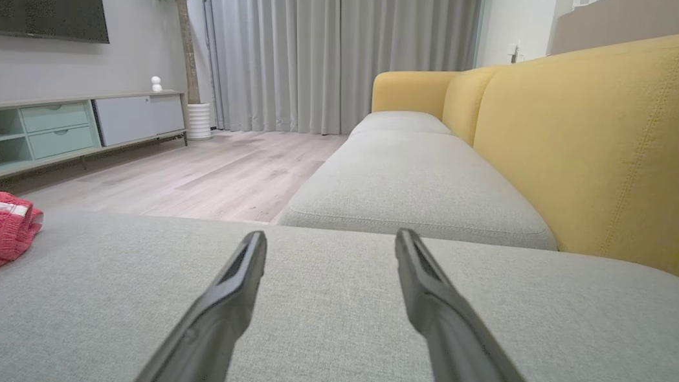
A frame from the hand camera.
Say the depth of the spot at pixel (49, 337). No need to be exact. Around 25 centimeters.
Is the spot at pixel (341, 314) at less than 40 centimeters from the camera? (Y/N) Y.
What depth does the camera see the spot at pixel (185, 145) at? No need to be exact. Around 303 centimeters.
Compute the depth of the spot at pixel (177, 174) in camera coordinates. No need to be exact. Around 211 centimeters.
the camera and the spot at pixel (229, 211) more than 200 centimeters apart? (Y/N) N.
